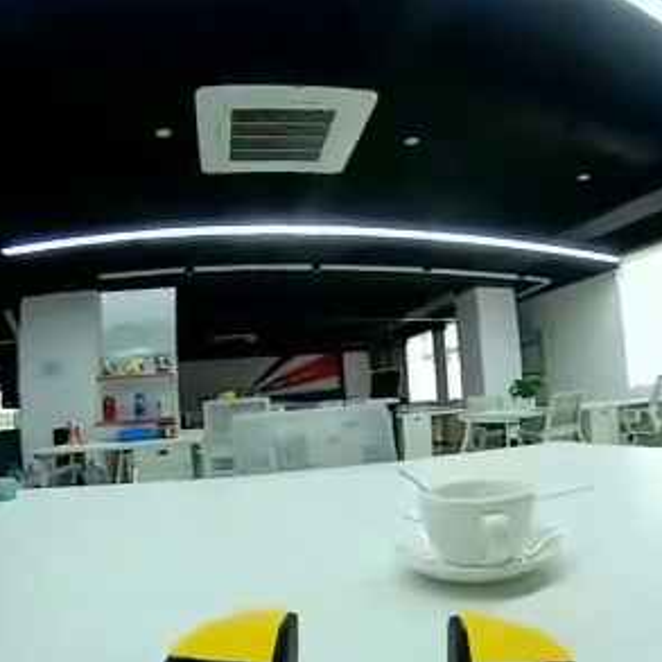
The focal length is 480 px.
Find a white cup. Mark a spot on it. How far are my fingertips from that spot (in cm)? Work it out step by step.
Where the fingertips would meet: at (349, 584), depth ≈ 12.4 cm
White cup: at (475, 520), depth ≈ 35.2 cm
Ahead = object depth - fingertip depth = 35.2 - 12.4 = 22.8 cm
Right of the fingertips ≈ 9.2 cm
Down from the fingertips ≈ 4.2 cm
Total distance = sqrt(ahead^2 + right^2 + down^2) = sqrt(22.8^2 + 9.2^2 + 4.2^2) = 24.9 cm
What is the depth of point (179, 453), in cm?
308.0
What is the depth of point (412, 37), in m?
1.808
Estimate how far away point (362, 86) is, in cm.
220.2
